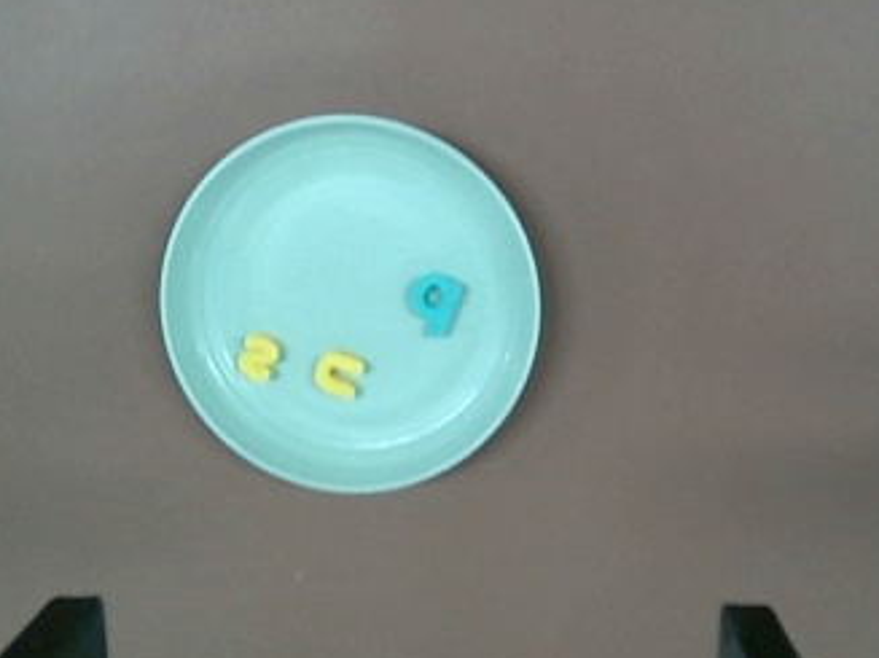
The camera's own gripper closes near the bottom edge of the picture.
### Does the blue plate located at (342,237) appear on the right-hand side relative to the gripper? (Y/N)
N

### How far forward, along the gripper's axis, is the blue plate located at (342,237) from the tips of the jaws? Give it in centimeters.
The blue plate located at (342,237): 39.5 cm.

